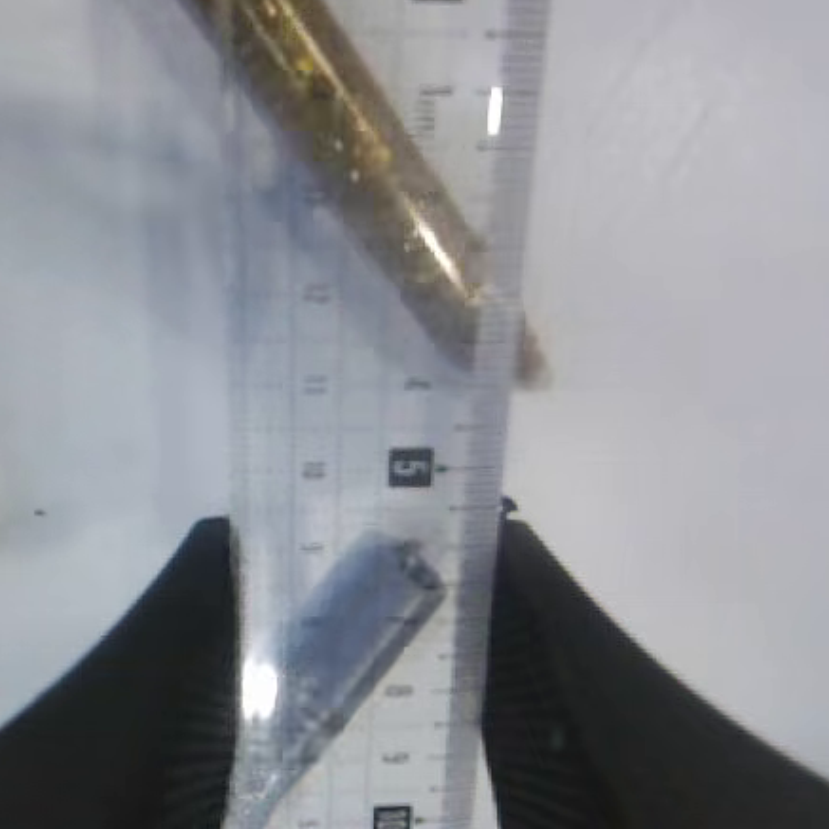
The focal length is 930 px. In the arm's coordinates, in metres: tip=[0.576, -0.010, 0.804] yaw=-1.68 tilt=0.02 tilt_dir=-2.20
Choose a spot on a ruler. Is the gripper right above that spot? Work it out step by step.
Ruler: pixel (367, 448)
Going straight down, the gripper lands at: (362, 587)
Error right in the image ≈ 0.000 m
Error up in the image ≈ 0.023 m
Image right, in the arm's axes = (cos(yaw), sin(yaw)) = (cos(-1.68), sin(-1.68)) = (-0.109, -0.994)
Image up, in the arm's axes = (-sin(yaw), cos(yaw)) = (0.994, -0.109)
Move = error right · image right + error up · image up = 0.000 · (-0.109, -0.994) + 0.023 · (0.994, -0.109) = (0.023, -0.003) m
New position = tip + move = (0.576, -0.010) + (0.023, -0.003) = (0.599, -0.013) m
Length of the move = √(0.023² + (-0.003)²) = 0.023 m
Lined up (within 0.02 m)? 0.023 ≥ 0.02, so no
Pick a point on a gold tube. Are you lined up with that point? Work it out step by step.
Gold tube: pixel (353, 145)
Going straight down, the gripper lands at: (362, 587)
Error right in the image ≈ -0.001 m
Error up in the image ≈ 0.058 m
Image right, in the arm's axes = (cos(yaw), sin(yaw)) = (cos(-1.68), sin(-1.68)) = (-0.109, -0.994)
Image up, in the arm's axes = (-sin(yaw), cos(yaw)) = (0.994, -0.109)
Move = error right · image right + error up · image up = -0.001 · (-0.109, -0.994) + 0.058 · (0.994, -0.109) = (0.058, -0.005) m
New position = tip + move = (0.576, -0.010) + (0.058, -0.005) = (0.634, -0.015) m
Length of the move = √(0.058² + (-0.005)²) = 0.058 m
Lined up (within 0.02 m)? 0.058 ≥ 0.02, so no
